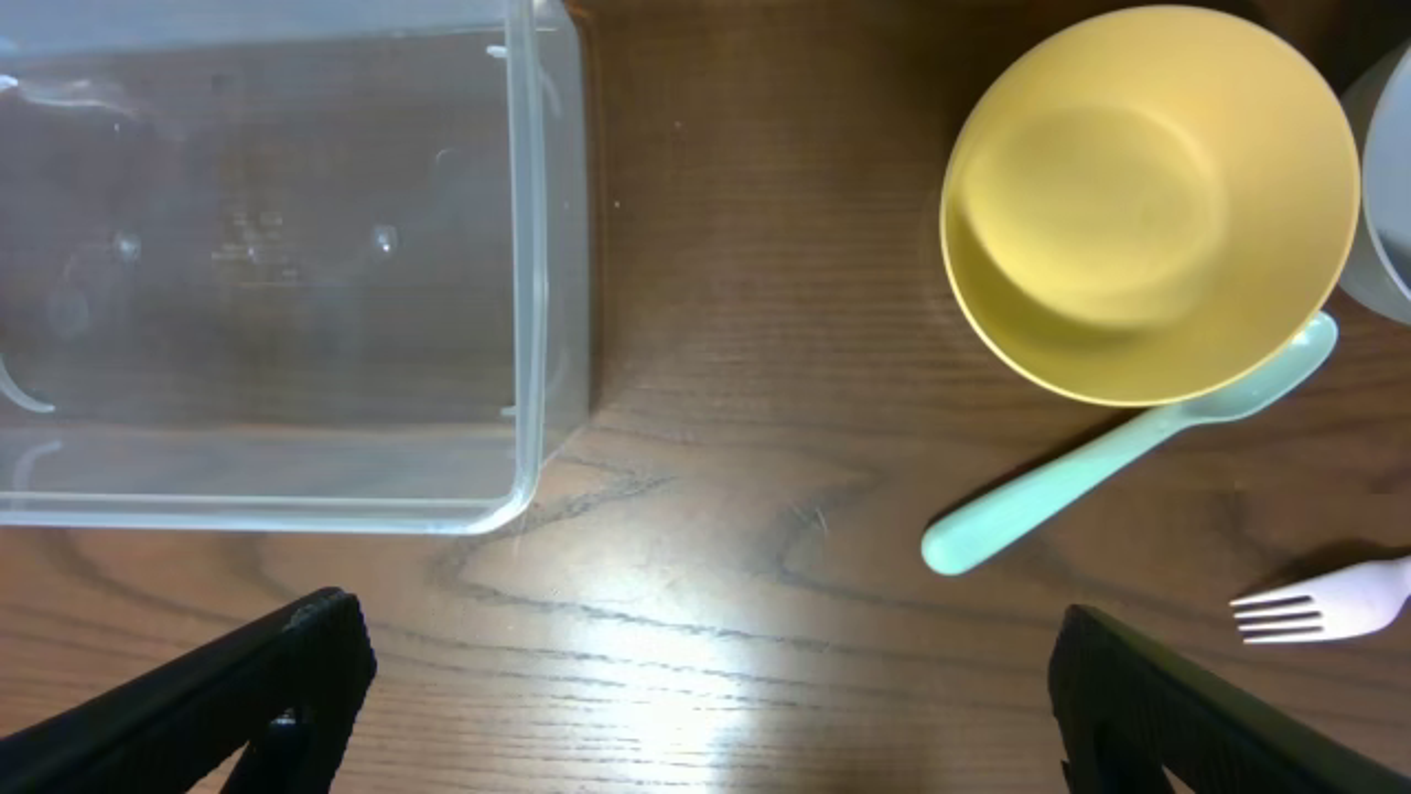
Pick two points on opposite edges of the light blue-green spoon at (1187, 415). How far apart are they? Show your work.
Physical span: about 16.3 cm
Endpoints: (927, 559), (1336, 334)
Span in pixels = sqrt((1336 - 927)^2 + (559 - 334)^2) = 467 px
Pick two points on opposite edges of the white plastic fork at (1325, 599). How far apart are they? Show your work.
Physical span: about 2.5 cm
Endpoints: (1319, 575), (1337, 639)
Span in pixels = sqrt((1337 - 1319)^2 + (639 - 575)^2) = 66 px
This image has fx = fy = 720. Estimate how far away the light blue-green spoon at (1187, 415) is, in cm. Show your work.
Depth = focal length * physical span / span in pixels = 720 * 16.3 / 467 = 25.1 cm
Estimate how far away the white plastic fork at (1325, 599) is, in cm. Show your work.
Depth = focal length * physical span / span in pixels = 720 * 2.5 / 66 = 27.3 cm
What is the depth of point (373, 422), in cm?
30.3
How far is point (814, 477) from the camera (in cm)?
28.4
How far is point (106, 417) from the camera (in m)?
0.319
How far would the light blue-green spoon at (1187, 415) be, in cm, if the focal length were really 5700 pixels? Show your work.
Depth = focal length * physical span / span in pixels = 5700 * 16.3 / 467 = 199.0 cm
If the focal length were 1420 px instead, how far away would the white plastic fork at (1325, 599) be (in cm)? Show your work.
Depth = focal length * physical span / span in pixels = 1420 * 2.5 / 66 = 53.8 cm
